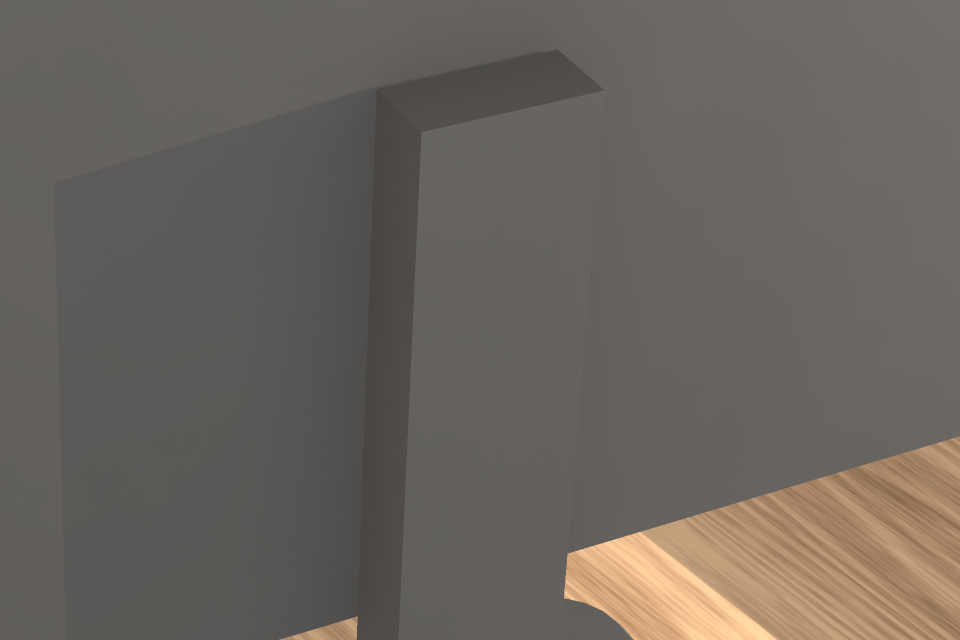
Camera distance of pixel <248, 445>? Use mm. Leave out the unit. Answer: 881
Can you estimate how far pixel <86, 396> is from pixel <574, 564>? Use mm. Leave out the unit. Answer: 326
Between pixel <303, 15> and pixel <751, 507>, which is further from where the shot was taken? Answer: pixel <751, 507>
